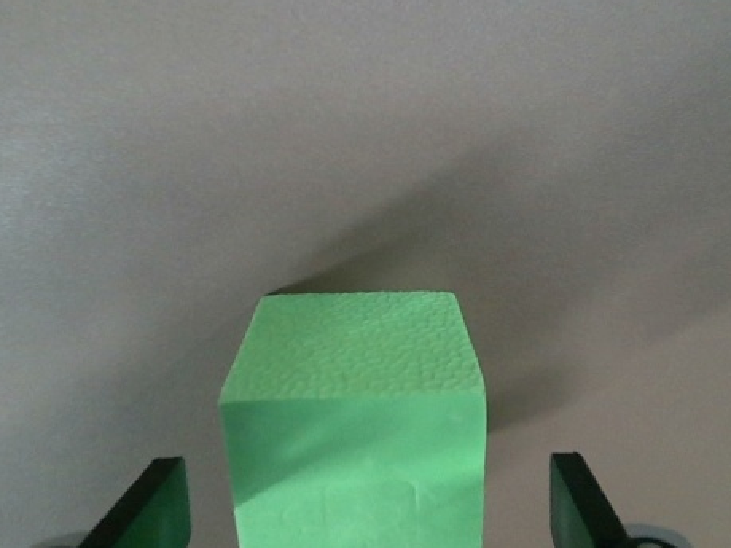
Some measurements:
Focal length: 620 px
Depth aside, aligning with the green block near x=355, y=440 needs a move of 0.1 inches left and 0.7 inches up.
